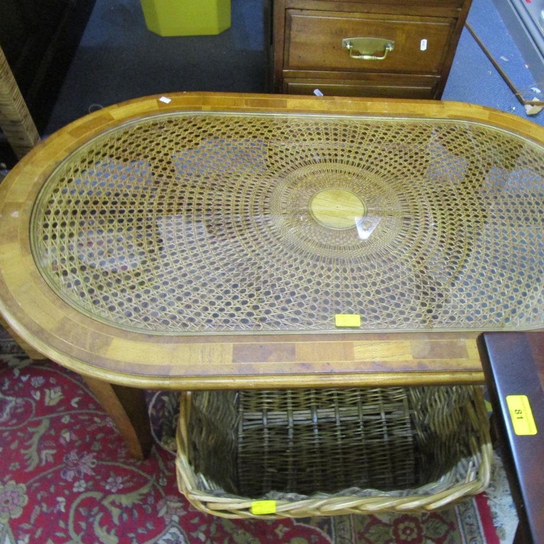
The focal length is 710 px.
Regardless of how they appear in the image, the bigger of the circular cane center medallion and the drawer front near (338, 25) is the drawer front.
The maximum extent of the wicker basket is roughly 0.6 meters.
